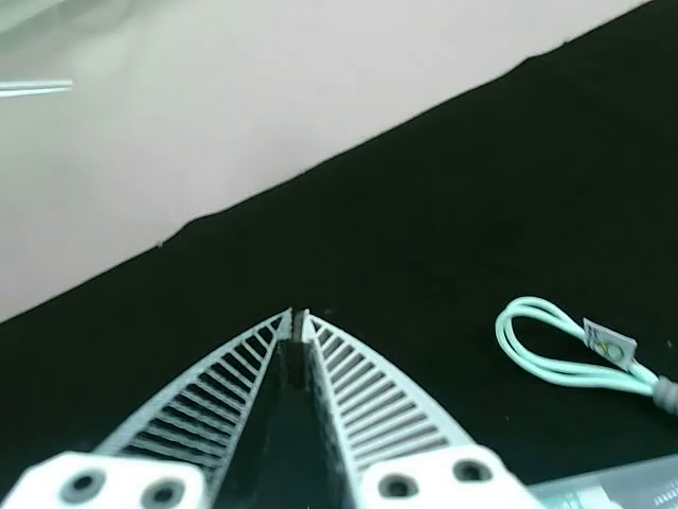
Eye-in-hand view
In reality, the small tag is 1.6 cm wide.
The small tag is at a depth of 28.5 cm.
